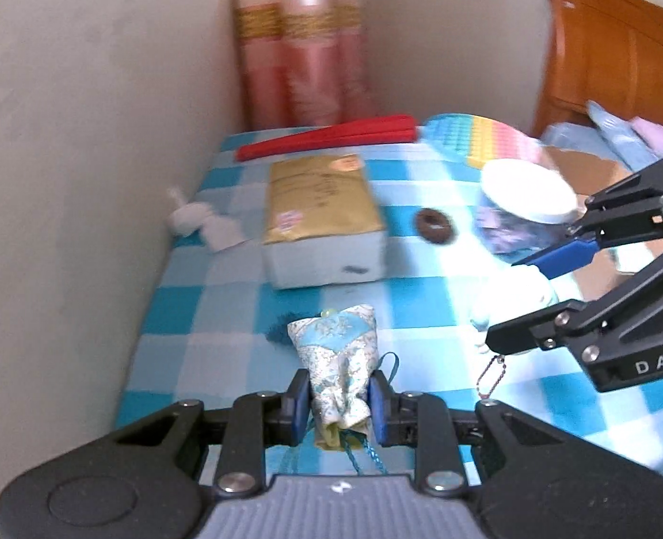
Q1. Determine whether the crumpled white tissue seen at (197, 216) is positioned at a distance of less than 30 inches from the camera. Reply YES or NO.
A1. YES

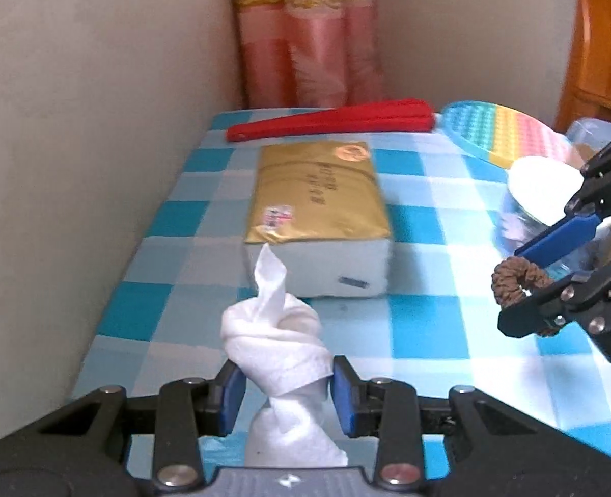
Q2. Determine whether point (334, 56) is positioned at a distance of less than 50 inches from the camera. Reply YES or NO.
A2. YES

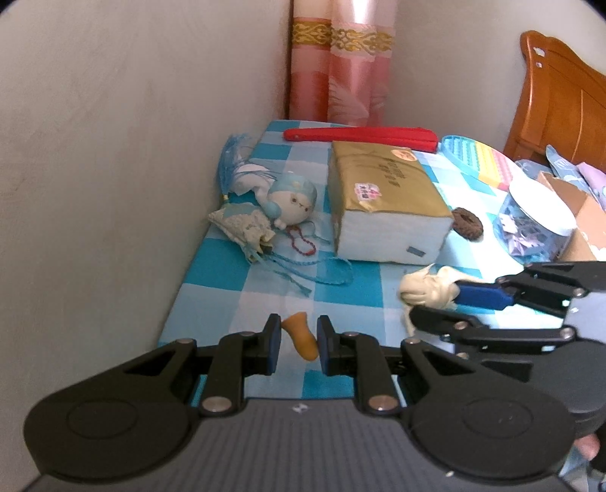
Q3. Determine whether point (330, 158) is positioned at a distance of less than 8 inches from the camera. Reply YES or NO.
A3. NO

